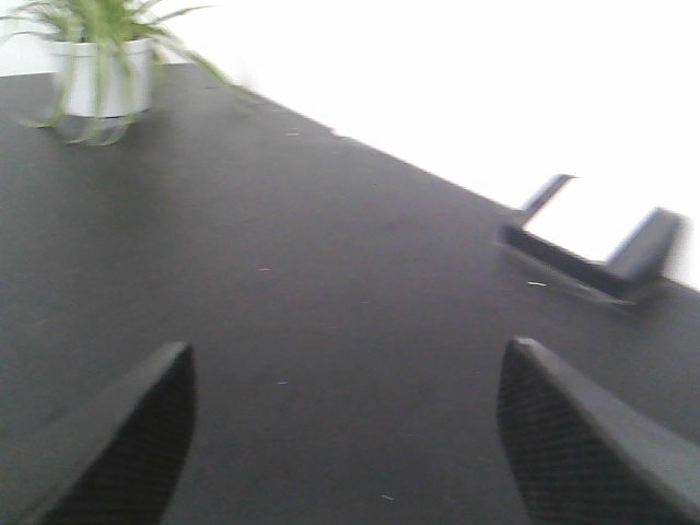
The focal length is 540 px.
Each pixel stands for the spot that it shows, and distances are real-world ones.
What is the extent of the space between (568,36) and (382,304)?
0.371m

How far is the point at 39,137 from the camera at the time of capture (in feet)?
2.864

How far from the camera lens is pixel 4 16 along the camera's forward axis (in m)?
1.036

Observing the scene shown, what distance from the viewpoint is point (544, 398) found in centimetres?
9.8

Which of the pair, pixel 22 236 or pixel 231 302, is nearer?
pixel 231 302

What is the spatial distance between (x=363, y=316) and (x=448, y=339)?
3.15 inches

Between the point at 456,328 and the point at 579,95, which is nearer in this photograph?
the point at 456,328

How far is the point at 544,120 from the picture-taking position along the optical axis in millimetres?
663

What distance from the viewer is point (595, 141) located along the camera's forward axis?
0.616 metres

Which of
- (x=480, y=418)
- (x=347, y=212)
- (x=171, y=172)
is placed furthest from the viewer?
(x=171, y=172)

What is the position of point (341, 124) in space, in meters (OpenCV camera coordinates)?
(-0.017, -0.220, 0.991)

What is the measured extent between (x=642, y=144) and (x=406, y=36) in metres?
0.390

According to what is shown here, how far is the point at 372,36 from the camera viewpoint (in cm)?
87.9

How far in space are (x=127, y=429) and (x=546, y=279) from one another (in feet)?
1.809

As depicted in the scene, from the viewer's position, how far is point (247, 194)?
0.727 meters

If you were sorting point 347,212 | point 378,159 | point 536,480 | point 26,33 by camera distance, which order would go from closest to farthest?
1. point 536,480
2. point 347,212
3. point 378,159
4. point 26,33

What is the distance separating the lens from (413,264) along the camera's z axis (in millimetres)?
590

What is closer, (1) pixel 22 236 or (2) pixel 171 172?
(1) pixel 22 236

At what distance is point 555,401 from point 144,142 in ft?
2.909

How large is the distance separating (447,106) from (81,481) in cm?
77.3

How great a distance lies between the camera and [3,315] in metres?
0.474

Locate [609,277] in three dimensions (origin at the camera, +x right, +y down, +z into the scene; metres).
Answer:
(0.258, 0.033, 0.544)

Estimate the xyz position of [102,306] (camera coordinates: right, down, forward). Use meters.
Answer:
(-0.225, 0.057, 0.492)
